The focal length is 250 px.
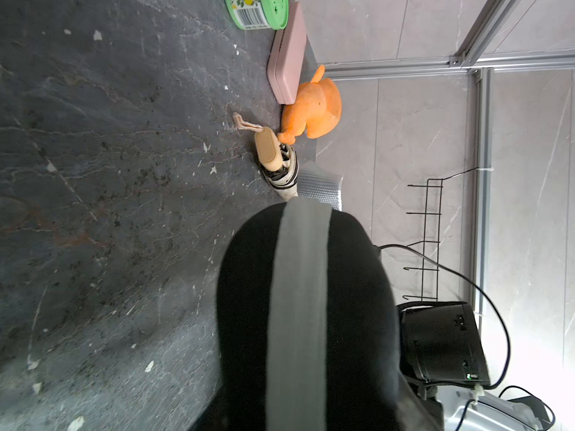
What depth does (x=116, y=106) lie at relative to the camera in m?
0.171

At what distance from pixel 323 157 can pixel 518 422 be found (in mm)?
677

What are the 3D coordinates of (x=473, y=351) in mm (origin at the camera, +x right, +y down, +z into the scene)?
(150, 103, 190)

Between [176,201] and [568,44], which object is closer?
[176,201]

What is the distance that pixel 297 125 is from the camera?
446 millimetres

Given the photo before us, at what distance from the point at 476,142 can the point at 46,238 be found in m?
0.848

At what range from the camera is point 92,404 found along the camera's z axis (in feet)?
0.574

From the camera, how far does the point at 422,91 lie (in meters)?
0.697

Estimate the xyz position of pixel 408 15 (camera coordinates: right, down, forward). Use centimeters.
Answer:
(27.3, -42.2, 51.4)

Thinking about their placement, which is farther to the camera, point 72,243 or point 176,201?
point 176,201

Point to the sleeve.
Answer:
[305, 318]

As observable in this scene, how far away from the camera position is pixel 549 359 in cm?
59.7

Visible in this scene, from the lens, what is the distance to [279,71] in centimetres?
37.2

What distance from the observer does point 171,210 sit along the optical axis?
0.222 m

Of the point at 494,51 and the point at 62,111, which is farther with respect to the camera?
the point at 494,51

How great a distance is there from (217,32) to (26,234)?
0.232 meters

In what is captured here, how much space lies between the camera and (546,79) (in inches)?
23.32

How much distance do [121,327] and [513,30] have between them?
0.876 meters
